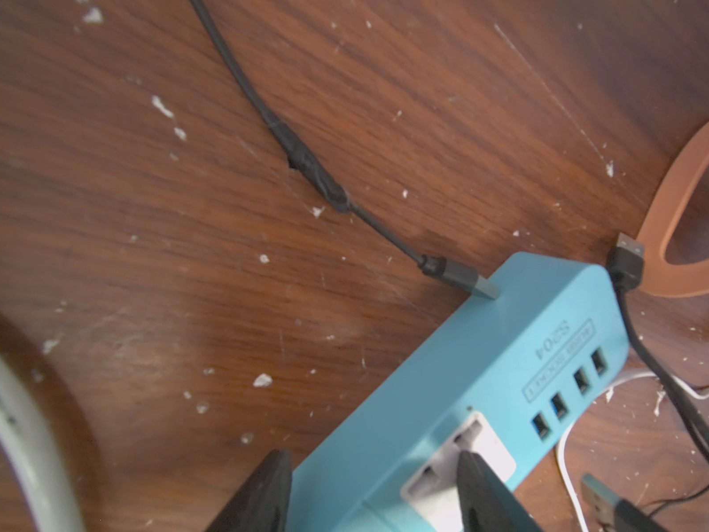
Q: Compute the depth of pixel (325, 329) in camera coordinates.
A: Approximately 10.4 cm
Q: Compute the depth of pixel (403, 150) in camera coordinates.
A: Approximately 10.9 cm
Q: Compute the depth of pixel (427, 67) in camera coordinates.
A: Approximately 10.9 cm
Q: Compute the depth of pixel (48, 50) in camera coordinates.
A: Approximately 7.3 cm
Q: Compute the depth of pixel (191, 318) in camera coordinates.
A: Approximately 8.9 cm
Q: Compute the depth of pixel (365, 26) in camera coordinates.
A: Approximately 9.9 cm
